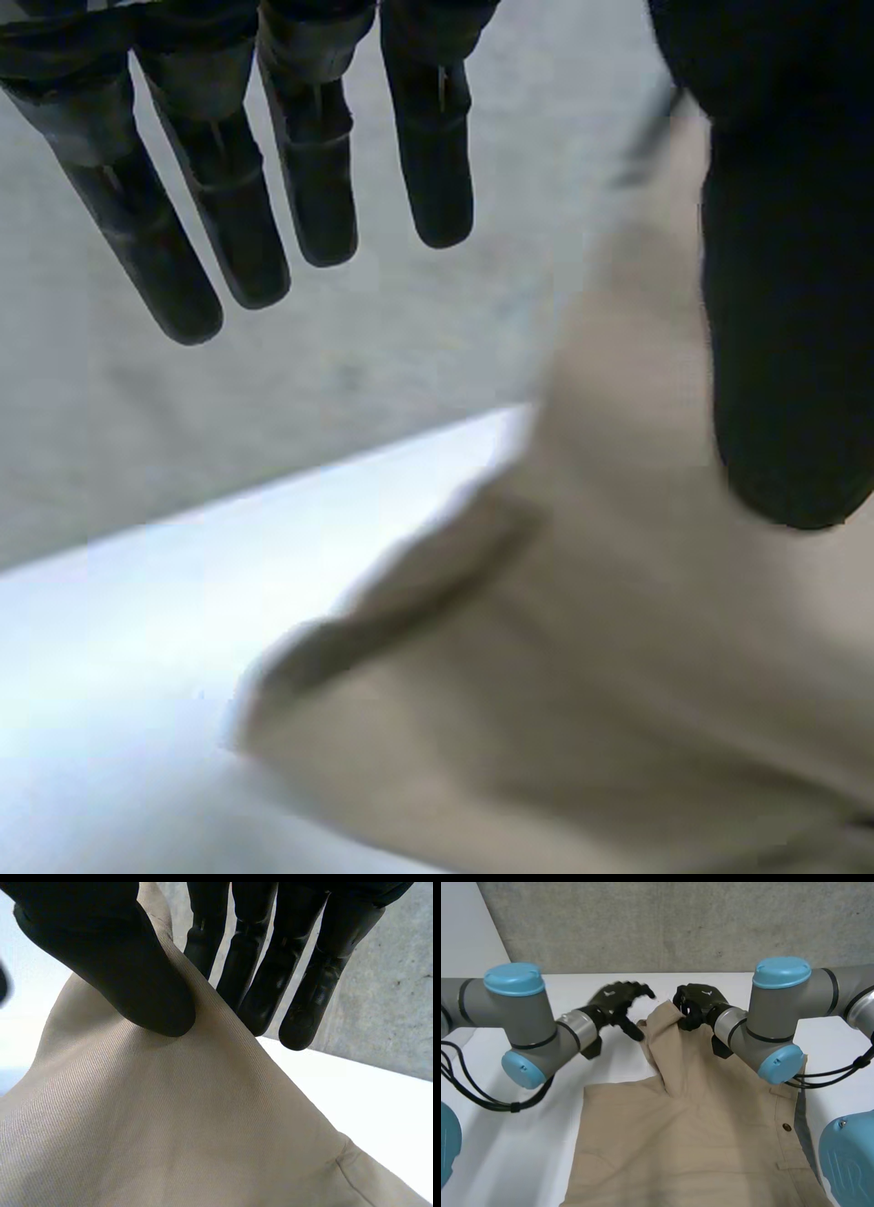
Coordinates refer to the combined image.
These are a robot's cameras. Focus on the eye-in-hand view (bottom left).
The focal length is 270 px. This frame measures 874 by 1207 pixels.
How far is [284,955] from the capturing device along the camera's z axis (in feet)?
0.448

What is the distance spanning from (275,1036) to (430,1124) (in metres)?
0.329

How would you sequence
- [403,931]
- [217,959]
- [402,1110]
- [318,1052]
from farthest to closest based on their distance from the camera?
1. [217,959]
2. [318,1052]
3. [403,931]
4. [402,1110]

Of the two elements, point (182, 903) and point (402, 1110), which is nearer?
point (402, 1110)

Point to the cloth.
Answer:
(176, 1106)

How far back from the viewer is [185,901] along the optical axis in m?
0.702

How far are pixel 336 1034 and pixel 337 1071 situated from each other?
101mm

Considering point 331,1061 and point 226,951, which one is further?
point 226,951

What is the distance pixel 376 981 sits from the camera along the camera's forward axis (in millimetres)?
468

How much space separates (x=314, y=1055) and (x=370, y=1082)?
0.118 metres

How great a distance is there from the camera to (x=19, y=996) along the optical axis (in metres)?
0.581

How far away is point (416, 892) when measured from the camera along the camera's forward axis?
0.415 metres

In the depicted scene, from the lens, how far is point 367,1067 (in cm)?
47.7

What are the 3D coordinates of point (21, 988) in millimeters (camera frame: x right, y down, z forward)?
(-423, -118, 579)

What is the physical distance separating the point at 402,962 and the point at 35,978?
2.409 ft

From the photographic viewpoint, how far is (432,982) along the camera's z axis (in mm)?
421

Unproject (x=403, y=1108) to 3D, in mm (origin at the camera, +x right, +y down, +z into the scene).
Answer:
(254, 88, 353)

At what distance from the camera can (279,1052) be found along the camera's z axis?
0.533 m
